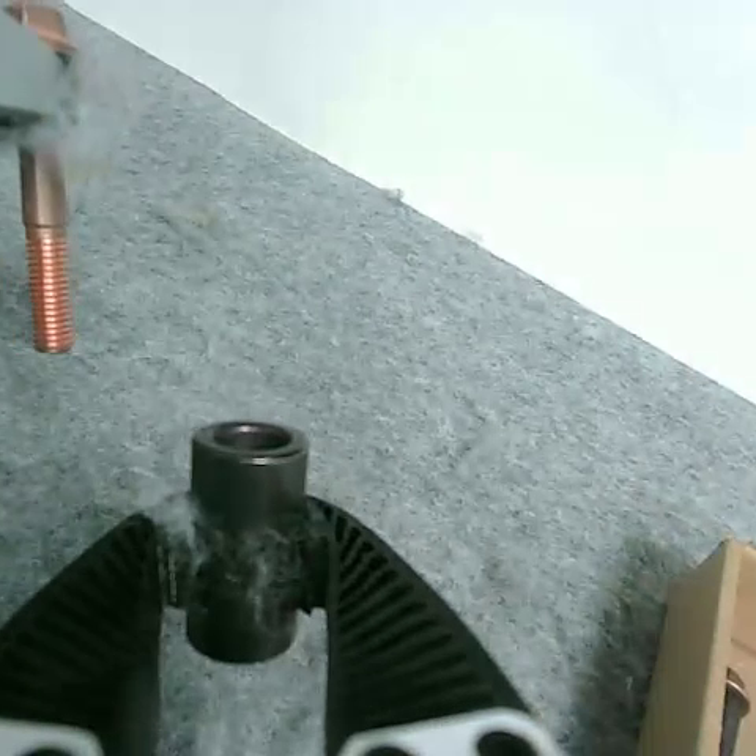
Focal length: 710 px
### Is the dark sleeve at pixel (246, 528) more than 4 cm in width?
No.

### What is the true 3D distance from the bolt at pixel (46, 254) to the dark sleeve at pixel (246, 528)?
8.9 cm.

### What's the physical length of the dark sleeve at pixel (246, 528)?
3.8 cm.

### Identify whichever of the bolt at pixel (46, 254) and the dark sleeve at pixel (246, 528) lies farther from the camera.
The bolt.

